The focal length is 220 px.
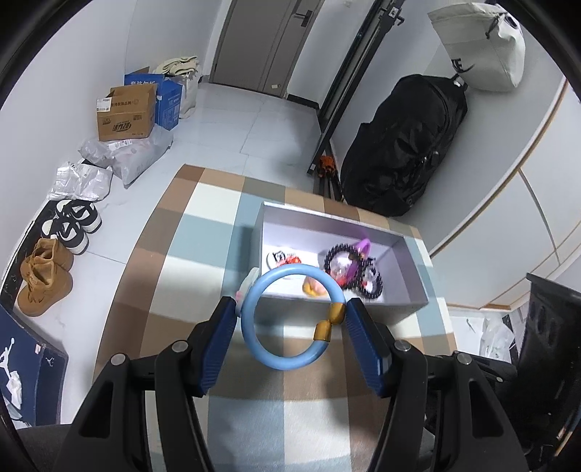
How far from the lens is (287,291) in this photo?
22.9cm

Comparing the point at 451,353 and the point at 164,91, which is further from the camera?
the point at 164,91

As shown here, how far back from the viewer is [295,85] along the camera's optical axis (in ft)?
6.231

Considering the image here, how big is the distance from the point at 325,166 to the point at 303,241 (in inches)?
38.50

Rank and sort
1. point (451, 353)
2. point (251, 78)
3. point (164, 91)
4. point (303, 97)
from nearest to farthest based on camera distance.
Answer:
1. point (451, 353)
2. point (164, 91)
3. point (251, 78)
4. point (303, 97)

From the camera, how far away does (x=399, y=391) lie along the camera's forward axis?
0.052 m

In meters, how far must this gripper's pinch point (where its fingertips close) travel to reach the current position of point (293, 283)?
0.106

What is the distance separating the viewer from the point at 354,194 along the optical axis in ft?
1.921

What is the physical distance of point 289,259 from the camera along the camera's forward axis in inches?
9.69

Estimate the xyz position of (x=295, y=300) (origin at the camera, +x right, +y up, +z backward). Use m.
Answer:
(0.004, -0.038, -0.159)

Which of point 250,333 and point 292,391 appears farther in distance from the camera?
point 292,391

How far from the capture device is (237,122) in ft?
4.347

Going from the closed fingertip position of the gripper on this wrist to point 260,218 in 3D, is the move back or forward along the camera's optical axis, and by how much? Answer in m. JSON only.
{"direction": "forward", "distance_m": 0.075}

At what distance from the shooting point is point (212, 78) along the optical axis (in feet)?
5.817

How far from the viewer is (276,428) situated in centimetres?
14.1

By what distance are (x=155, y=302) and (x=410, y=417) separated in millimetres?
203

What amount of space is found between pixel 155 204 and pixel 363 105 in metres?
1.087

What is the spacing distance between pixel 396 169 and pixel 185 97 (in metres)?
1.301

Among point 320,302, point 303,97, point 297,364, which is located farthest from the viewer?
point 303,97

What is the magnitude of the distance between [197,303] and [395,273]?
22.8 centimetres

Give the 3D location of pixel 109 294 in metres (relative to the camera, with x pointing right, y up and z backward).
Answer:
(-0.539, -0.139, -0.499)

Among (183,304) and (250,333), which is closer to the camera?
(250,333)

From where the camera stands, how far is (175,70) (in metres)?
0.826

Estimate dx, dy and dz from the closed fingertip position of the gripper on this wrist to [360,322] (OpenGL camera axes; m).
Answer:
(0.032, 0.001, 0.037)

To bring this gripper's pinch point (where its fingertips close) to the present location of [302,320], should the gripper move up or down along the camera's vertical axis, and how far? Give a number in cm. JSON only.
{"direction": "down", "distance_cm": 3.0}

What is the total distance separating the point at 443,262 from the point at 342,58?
2.222m

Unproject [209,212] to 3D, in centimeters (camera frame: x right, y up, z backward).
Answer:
(-9.8, 4.3, -25.7)
